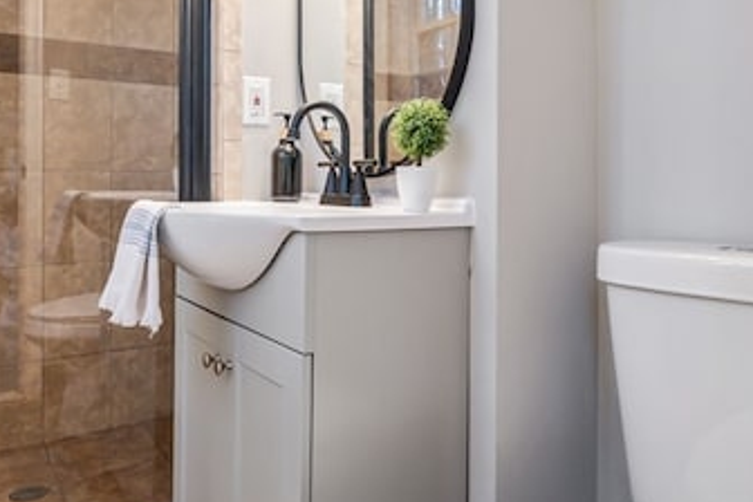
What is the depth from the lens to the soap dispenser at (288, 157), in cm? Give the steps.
Edges: (286, 112), (286, 201)
Physical size across the line of sight ~ 19.8 cm
Apparent size = 201 - 112 = 89 px
Focal length ~ 690 px
Distance from the camera = focal length * physical size / apparent size = 690 * 19.8 / 89 = 153.5 cm
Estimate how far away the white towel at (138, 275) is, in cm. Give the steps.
Edges: (137, 200), (129, 328)
Physical size across the line of sight ~ 22.8 cm
Apparent size = sqrt((137 - 129)**2 + (328 - 200)**2) = 128 px
Distance from the camera = focal length * physical size / apparent size = 690 * 22.8 / 128 = 122.9 cm
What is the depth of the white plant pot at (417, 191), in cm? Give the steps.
Edges: (415, 165), (415, 213)
Physical size across the line of sight ~ 8.2 cm
Apparent size = 213 - 165 = 48 px
Distance from the camera = focal length * physical size / apparent size = 690 * 8.2 / 48 = 117.9 cm
